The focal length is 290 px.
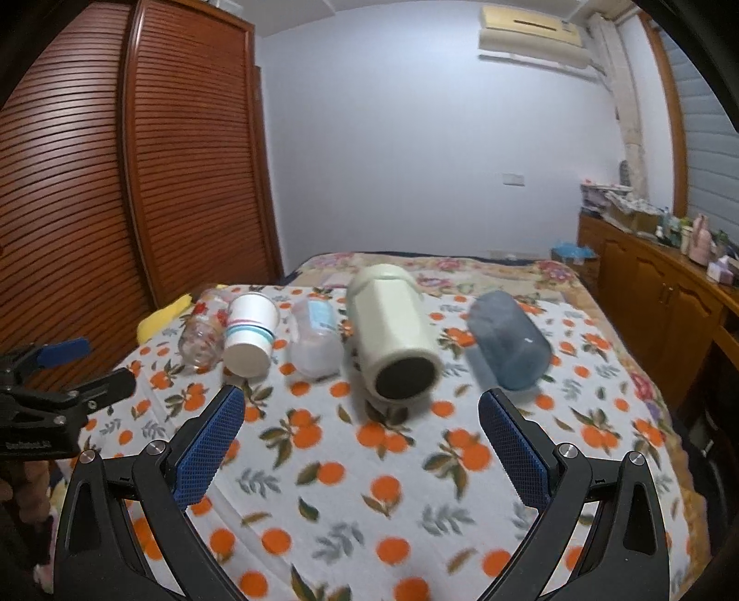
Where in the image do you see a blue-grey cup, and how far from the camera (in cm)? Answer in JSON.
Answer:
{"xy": [508, 342], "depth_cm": 23.6}

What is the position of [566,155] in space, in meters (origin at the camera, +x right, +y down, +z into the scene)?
(1.565, -1.157, 1.519)

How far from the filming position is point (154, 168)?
2.141ft

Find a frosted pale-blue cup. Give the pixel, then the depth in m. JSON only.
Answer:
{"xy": [317, 340], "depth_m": 0.272}

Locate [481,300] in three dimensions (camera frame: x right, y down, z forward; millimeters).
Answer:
(132, -7, 296)

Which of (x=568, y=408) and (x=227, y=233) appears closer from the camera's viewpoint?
(x=568, y=408)

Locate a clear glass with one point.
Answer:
(201, 340)

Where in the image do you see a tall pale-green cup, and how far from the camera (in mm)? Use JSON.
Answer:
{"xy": [393, 333], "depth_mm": 232}

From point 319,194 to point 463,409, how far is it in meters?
2.232

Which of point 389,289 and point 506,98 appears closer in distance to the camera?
point 389,289

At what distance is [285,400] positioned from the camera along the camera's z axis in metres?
0.261

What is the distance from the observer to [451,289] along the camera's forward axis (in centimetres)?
108.6

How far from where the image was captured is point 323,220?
7.465ft

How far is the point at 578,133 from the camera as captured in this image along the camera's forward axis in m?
1.400

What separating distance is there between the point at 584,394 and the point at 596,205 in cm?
206.1

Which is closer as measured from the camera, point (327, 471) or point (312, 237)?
point (327, 471)

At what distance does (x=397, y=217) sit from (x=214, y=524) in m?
2.187

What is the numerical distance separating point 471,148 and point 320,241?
1.447 meters

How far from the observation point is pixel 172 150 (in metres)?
0.704

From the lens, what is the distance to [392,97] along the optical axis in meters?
1.685

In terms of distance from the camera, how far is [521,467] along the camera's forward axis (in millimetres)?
69
